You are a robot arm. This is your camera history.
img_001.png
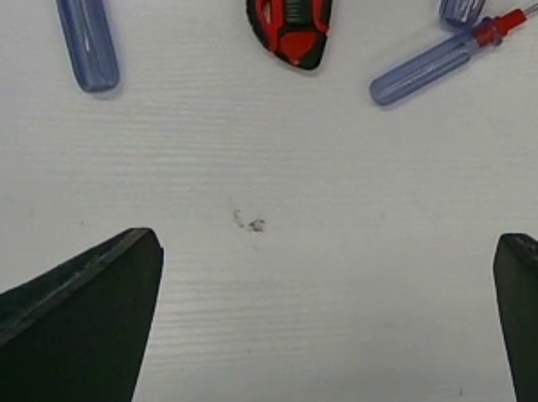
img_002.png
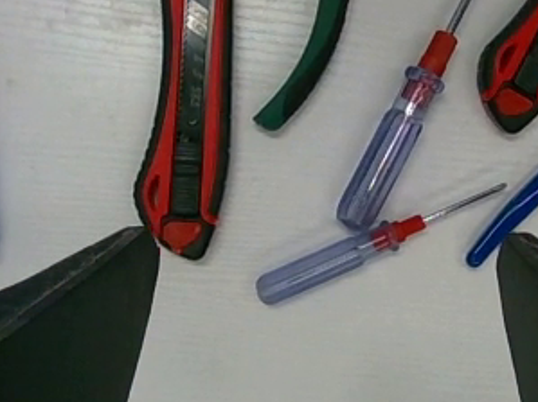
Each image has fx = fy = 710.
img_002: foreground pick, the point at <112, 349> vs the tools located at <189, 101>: The point at <112, 349>
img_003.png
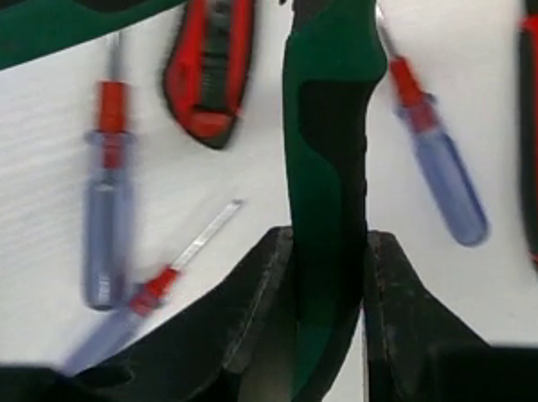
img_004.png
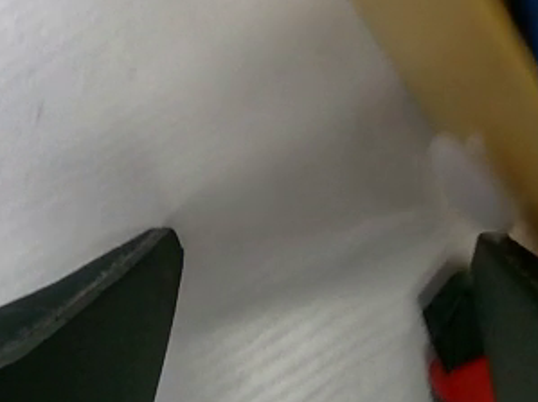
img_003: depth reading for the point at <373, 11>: 108mm
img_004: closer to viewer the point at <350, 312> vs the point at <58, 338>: The point at <58, 338>
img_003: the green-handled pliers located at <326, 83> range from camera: 113mm
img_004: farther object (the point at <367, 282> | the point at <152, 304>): The point at <367, 282>
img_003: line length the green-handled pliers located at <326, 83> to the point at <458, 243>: 268mm
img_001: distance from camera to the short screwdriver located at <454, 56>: 329mm
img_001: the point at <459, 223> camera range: 356mm
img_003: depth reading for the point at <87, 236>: 323mm
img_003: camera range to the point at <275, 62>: 331mm
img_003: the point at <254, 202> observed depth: 343mm
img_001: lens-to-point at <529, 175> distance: 351mm
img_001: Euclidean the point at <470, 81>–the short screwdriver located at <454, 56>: 20mm
